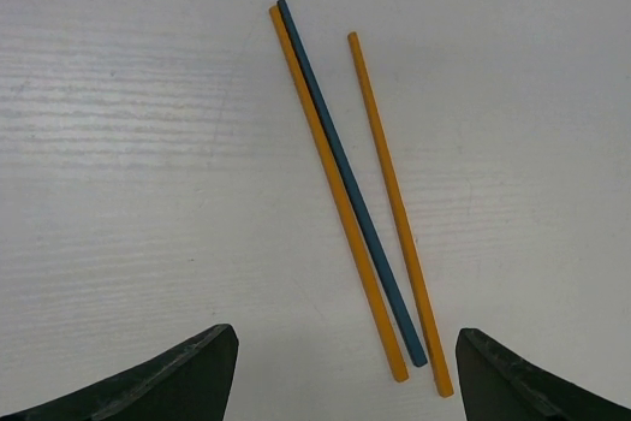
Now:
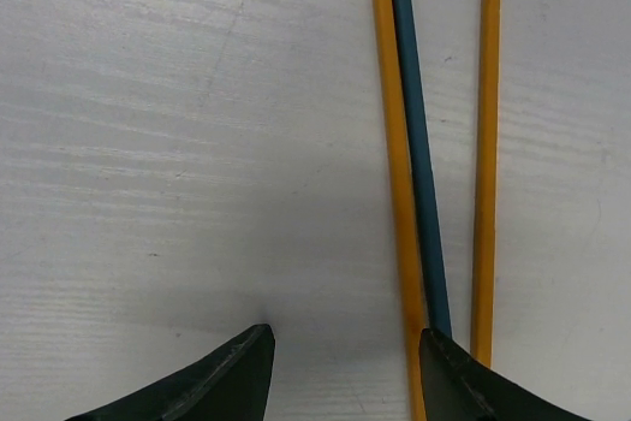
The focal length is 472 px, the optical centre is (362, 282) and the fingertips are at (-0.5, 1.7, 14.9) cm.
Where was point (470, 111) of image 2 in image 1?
[368, 139]
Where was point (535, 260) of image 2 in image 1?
[437, 220]
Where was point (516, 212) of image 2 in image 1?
[415, 194]
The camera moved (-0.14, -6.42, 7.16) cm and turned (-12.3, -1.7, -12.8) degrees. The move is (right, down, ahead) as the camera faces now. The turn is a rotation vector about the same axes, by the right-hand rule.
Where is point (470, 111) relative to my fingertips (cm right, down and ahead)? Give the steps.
In image 1: (368, 139)
Lens distortion: small
Without the rotation = (368, 139) rotated by (12.3, 1.7, 12.8) degrees = (430, 26)
Disparity in y = 26 - 111 = -85 px
Pixels from centre = 26 - 282 = -256 px
Depth = (focal length * move down - pixels from centre * move ahead) / disparity = (472 * (-6.42) - (-256) * 7.16) / (-85) = (-3030.24 - (-1832.96)) / (-85) = -1197.28 / (-85) = 14.1 cm
Right of the camera = (x - centre x) * depth / focal length = (470 - 362) * 14.1 / 472 = 3.2 cm
Down from the camera = (y - centre y) * depth / focal length = (111 - 282) * 14.1 / 472 = -5.1 cm
Offset = (right, down, depth) - fingertips = (3.2, -5.1, 14.1) - (-0.5, 1.7, 14.9) = (3.7, -6.8, -0.8) cm
If I closed now, would that point be between the fingertips? no
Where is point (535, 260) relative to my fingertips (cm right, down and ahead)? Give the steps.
In image 1: (437, 220)
Lens distortion: small
Without the rotation = (437, 220) rotated by (12.3, 1.7, 12.8) degrees = (480, 134)
Disparity in y = 134 - 260 = -126 px
Pixels from centre = 134 - 282 = -148 px
Depth = (focal length * move down - pixels from centre * move ahead) / disparity = (472 * (-6.42) - (-148) * 7.16) / (-126) = (-3030.24 - (-1059.68)) / (-126) = -1970.56 / (-126) = 15.6 cm
Right of the camera = (x - centre x) * depth / focal length = (535 - 362) * 15.6 / 472 = 5.7 cm
Down from the camera = (y - centre y) * depth / focal length = (260 - 282) * 15.6 / 472 = -0.7 cm
Offset = (right, down, depth) - fingertips = (5.7, -0.7, 15.6) - (-0.5, 1.7, 14.9) = (6.2, -2.4, 0.7) cm
If I closed now, would that point be between the fingertips? no
